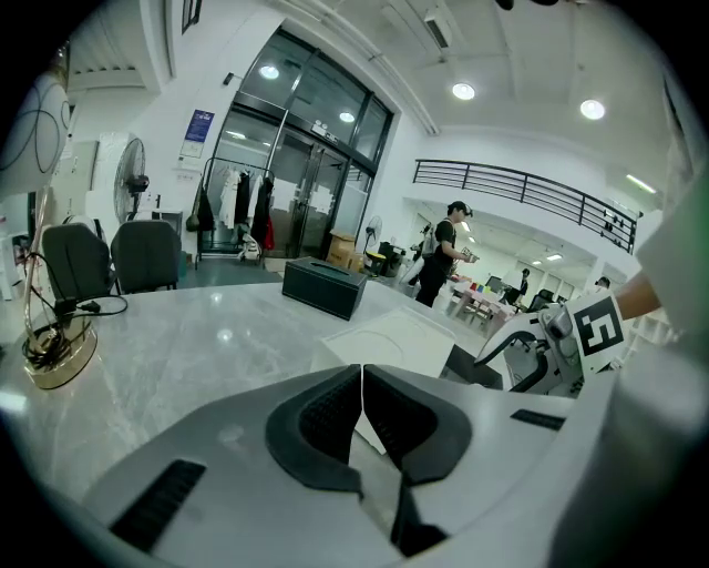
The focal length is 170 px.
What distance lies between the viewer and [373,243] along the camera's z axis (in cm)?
421.4

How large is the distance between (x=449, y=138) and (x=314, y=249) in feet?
16.43

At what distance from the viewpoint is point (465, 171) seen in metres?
3.44

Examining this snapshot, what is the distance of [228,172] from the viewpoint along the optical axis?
174.9 centimetres

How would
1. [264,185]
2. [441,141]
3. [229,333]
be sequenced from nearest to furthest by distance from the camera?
[229,333] < [264,185] < [441,141]

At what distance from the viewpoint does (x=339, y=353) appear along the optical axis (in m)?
0.18

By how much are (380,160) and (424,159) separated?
1478 mm

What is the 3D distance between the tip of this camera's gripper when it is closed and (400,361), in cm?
11.8

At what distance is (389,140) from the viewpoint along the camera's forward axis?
11.548 ft

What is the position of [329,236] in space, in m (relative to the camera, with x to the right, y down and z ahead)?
(-0.678, -1.131, 3.822)

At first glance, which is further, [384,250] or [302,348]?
[384,250]

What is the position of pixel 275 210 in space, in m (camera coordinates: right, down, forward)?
(-1.510, -1.359, 2.722)

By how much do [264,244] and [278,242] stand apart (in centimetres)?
66.9

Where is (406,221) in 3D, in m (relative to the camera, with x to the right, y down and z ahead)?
(1.523, -2.047, 5.095)

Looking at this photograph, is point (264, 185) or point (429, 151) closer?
point (264, 185)

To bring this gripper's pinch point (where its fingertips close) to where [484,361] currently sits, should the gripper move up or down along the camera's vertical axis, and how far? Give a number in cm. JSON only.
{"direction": "down", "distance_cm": 5.2}

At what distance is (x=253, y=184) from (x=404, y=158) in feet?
13.25

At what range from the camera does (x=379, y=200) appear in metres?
4.00

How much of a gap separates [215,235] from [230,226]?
0.72 metres

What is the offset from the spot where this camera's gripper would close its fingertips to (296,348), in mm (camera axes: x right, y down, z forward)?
(-116, 58, 162)

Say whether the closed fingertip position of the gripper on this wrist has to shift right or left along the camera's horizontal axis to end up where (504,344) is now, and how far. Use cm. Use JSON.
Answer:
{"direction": "right", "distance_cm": 19.0}

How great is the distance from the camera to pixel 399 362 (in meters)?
0.20

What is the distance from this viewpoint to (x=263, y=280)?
214.6 centimetres

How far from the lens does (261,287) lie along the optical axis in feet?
1.41

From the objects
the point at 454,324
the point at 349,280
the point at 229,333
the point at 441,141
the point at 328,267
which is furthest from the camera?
the point at 441,141

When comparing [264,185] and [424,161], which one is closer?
[264,185]

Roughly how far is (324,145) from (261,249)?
93.12 inches
